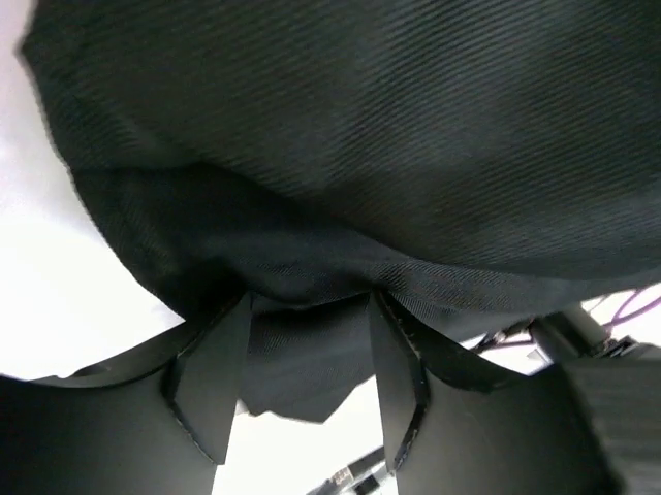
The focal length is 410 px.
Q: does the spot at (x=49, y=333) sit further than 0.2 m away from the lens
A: No.
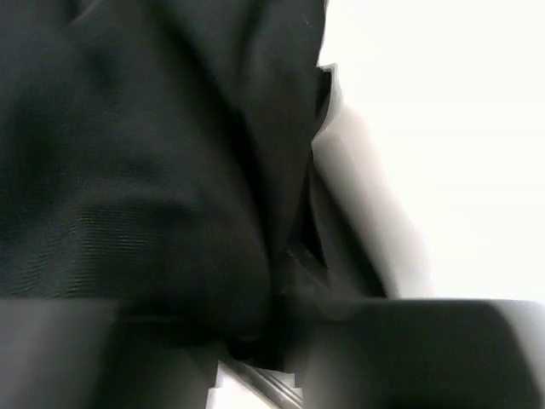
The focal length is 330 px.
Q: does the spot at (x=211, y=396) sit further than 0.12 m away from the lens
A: No.
